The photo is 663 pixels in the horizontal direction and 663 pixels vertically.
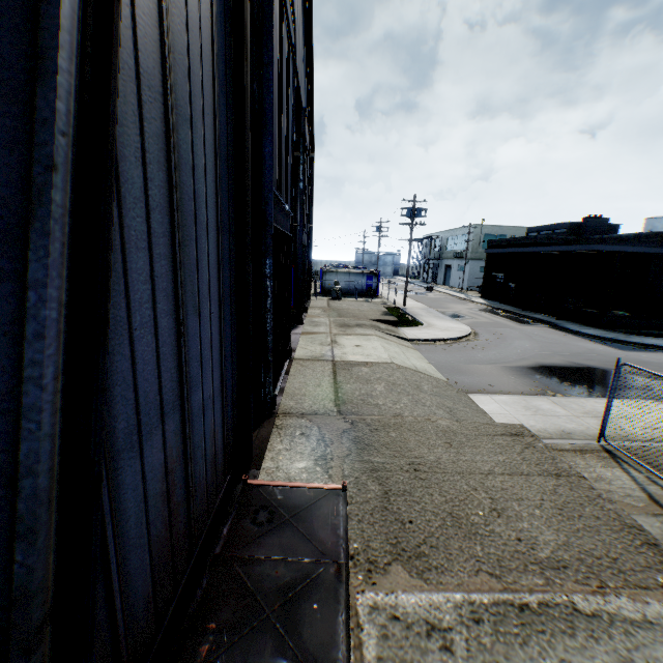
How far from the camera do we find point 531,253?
32.2 meters

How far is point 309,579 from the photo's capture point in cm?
270

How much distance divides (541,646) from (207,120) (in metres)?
6.54

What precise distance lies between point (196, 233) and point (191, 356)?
129 cm

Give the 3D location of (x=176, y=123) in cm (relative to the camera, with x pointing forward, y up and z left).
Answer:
(293, 184, 137)

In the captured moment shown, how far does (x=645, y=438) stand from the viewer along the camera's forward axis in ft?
28.3

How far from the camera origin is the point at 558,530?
482 cm

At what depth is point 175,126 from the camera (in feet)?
9.57

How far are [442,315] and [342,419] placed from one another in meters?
21.4

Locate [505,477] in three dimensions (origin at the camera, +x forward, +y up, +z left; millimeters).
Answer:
(5996, -2633, -3139)

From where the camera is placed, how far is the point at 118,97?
6.32ft

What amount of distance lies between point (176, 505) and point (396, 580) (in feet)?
8.93

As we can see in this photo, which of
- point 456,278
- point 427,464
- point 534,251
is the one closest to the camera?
point 427,464

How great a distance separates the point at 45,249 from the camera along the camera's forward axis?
1.18m

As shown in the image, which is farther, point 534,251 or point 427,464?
point 534,251

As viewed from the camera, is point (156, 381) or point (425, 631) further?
point (425, 631)

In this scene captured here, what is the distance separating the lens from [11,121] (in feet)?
4.25

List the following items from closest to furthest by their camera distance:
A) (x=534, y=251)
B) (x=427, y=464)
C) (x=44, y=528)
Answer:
(x=44, y=528) → (x=427, y=464) → (x=534, y=251)

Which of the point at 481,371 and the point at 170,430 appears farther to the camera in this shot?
the point at 481,371

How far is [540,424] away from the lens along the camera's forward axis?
915cm

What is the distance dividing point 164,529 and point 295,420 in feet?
15.7

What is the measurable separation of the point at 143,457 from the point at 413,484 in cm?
454

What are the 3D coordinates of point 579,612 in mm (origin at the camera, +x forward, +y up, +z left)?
(3691, -3132, -2763)
